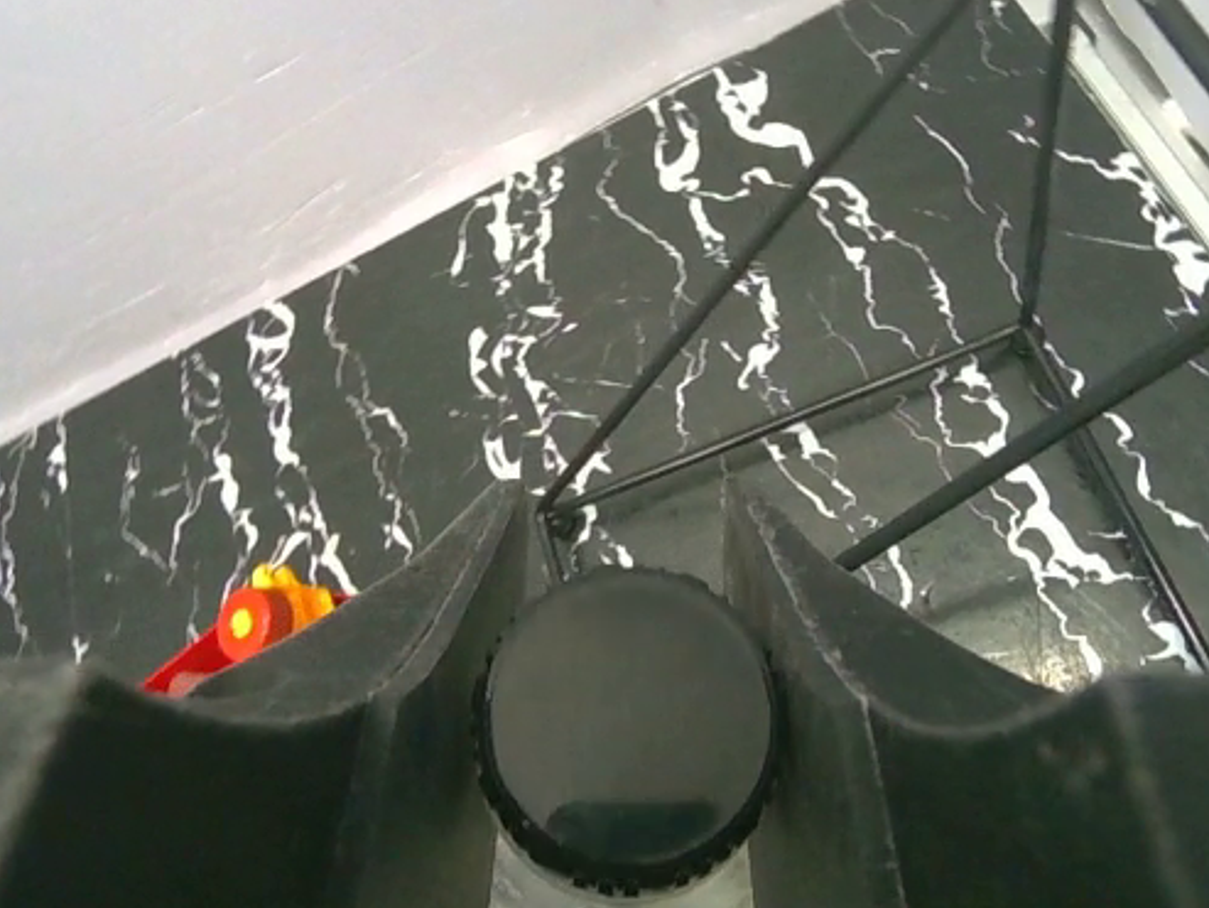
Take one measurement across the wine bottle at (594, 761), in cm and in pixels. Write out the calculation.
True size ≈ 2.9 cm
Endpoints: (479, 761), (776, 761)
Size in the image = 776 - 479 = 297 px
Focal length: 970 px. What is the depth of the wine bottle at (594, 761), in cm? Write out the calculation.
Distance from the camera = focal length × true size / size in the image = 970 × 2.9 / 297 = 9.5 cm
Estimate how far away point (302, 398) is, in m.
0.453
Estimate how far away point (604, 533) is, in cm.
38.1
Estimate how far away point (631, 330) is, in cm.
41.0
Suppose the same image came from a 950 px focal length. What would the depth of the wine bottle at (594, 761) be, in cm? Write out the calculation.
Distance from the camera = focal length × true size / size in the image = 950 × 2.9 / 297 = 9.3 cm
